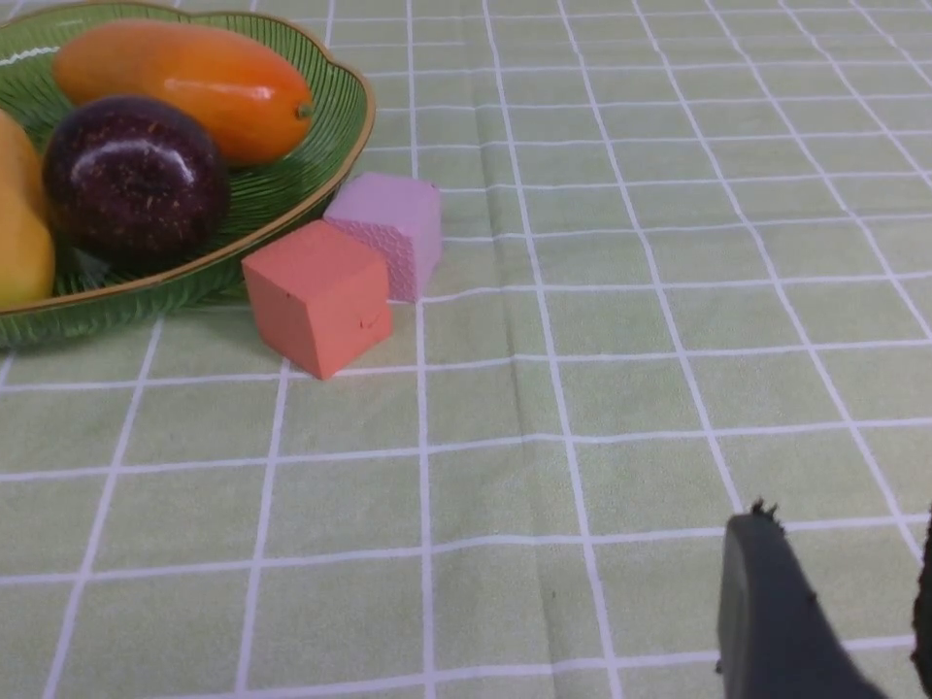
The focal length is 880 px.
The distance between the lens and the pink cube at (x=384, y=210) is thirty-five centimetres.
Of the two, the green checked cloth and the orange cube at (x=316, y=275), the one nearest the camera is the orange cube.
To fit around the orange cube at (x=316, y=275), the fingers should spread six centimetres.
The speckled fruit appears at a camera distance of thirty-two centimetres.
